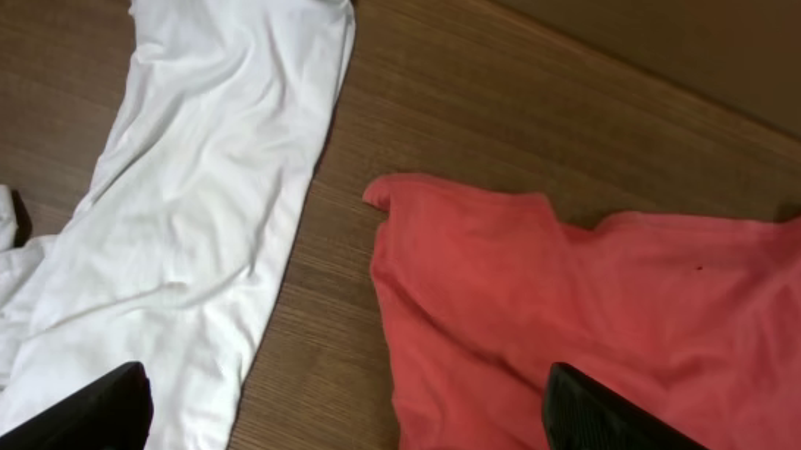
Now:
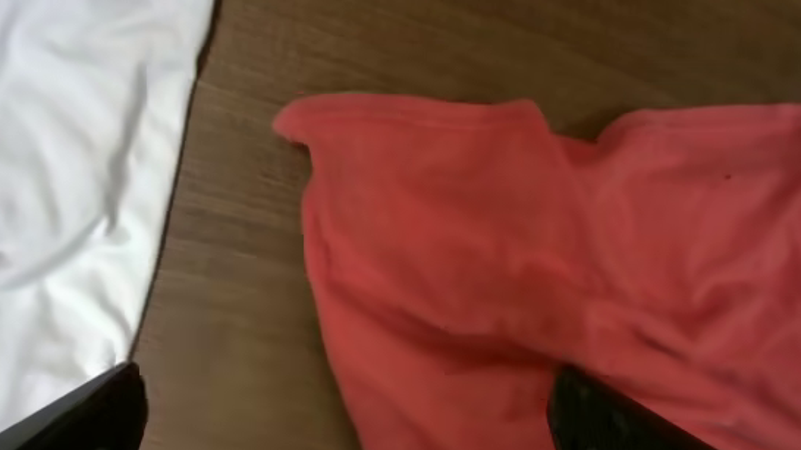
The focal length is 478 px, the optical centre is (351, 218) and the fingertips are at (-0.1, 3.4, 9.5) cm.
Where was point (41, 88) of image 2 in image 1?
[218, 181]
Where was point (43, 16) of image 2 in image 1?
[225, 138]
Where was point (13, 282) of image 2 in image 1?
[187, 303]
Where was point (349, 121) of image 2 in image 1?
[417, 189]
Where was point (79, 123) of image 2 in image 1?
[239, 205]
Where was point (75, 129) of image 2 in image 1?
[236, 208]
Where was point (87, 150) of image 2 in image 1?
[242, 222]
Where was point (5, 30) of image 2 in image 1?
[201, 145]
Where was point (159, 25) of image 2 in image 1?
[293, 145]
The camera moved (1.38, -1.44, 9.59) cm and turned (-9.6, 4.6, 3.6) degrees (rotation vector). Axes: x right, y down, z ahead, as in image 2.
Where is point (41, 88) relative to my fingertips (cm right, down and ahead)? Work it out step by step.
Match in image 1: (218, 181)
Lens distortion: small
With the camera's turn undone = (218, 181) rotated by (9.6, -4.6, -3.6) degrees = (167, 107)
Parallax in x = 167 - 41 = 126 px
Pixels from centre = 167 - 351 = -184 px
Depth = (focal length * move right - pixels from centre * move ahead) / parallax = (478 * 1.38 - (-184) * 9.59) / 126 = (659.64 - (-1764.56)) / 126 = 2424.2 / 126 = 19.2 cm
Right of the camera: about -12.6 cm
Down from the camera: about -5.3 cm
Offset = (right, down, depth) - fingertips = (-12.6, -5.3, 19.2) - (-0.1, 3.4, 9.5) = (-12.5, -8.7, 9.7) cm
Between the fingers? no
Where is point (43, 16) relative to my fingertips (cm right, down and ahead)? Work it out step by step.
Match in image 1: (225, 138)
Lens distortion: small
With the camera's turn undone = (225, 138) rotated by (9.6, -4.6, -3.6) degrees = (169, 59)
Parallax in x = 169 - 43 = 126 px
Pixels from centre = 169 - 351 = -182 px
Depth = (focal length * move right - pixels from centre * move ahead) / parallax = (478 * 1.38 - (-182) * 9.59) / 126 = (659.64 - (-1745.38)) / 126 = 2405.02 / 126 = 19.1 cm
Right of the camera: about -12.5 cm
Down from the camera: about -8.2 cm
Offset = (right, down, depth) - fingertips = (-12.5, -8.2, 19.1) - (-0.1, 3.4, 9.5) = (-12.4, -11.6, 9.6) cm
Between the fingers? no
